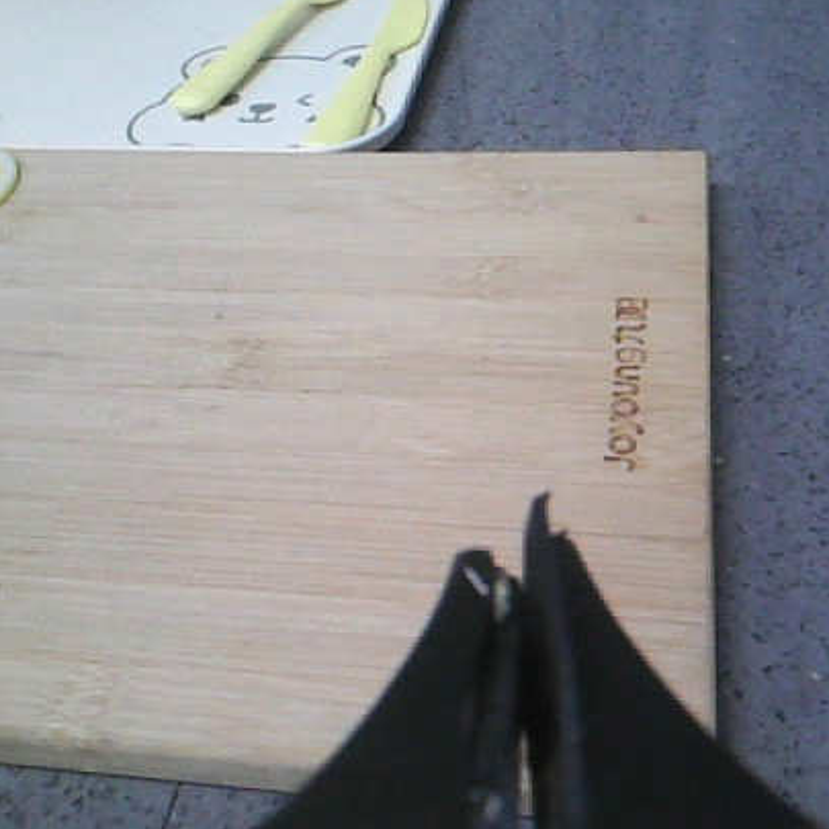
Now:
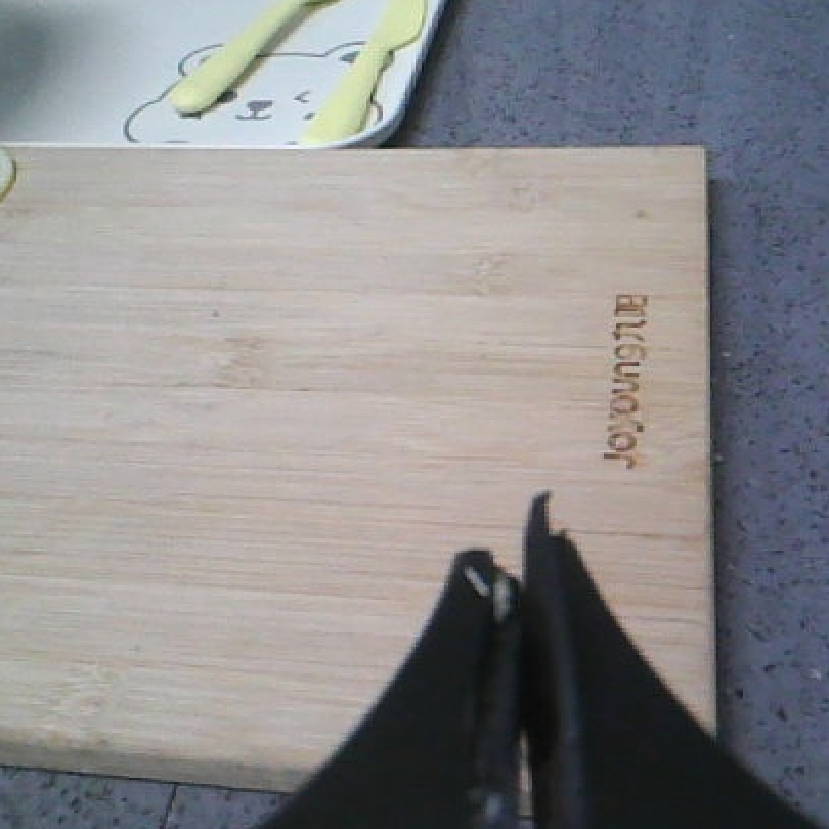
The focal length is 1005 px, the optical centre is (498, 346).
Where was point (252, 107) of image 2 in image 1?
[255, 110]
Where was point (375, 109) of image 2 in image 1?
[377, 112]
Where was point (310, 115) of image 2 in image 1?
[312, 118]
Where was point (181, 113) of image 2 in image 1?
[183, 115]
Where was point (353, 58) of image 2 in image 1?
[355, 61]
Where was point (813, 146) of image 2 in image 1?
[813, 150]
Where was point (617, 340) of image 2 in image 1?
[617, 343]
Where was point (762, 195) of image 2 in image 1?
[762, 199]
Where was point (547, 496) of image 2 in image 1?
[547, 497]
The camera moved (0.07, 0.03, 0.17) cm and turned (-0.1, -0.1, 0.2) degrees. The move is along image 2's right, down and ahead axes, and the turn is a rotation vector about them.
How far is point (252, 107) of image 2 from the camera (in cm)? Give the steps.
In image 1: (255, 110)
Lens distortion: small
Corrected for the turn = (255, 110) rotated by (0.1, 0.1, -0.2) degrees = (256, 109)
Parallax in x = 256 − 252 = 4 px, too small to triangulate
Depth by eye ≈ 45.1 cm
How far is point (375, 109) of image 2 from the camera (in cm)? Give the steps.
In image 1: (377, 112)
Lens distortion: small
Corrected for the turn = (377, 112) rotated by (0.1, 0.1, -0.2) degrees = (378, 111)
Parallax in x = 378 − 375 = 3 px, too small to triangulate
Depth by eye ≈ 43.5 cm
